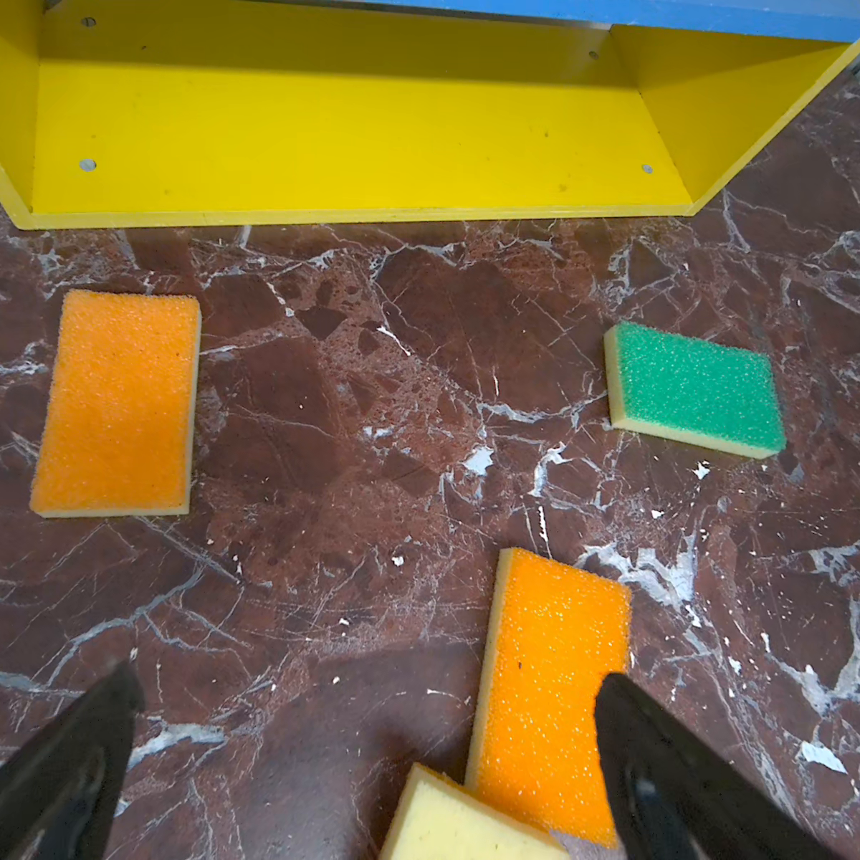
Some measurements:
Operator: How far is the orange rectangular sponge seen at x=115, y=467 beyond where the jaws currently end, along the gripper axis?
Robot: Close to 14.3 cm.
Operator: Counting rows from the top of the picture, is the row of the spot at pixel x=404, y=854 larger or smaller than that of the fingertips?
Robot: The row number is larger for the spot at pixel x=404, y=854.
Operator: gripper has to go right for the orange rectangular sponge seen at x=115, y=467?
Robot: No
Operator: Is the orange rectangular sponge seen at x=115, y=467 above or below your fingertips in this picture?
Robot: The orange rectangular sponge seen at x=115, y=467 appears above the fingertips in the picture.
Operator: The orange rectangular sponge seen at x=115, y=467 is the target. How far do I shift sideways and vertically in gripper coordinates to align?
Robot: Go 12.2 cm left and 3.6 cm down.
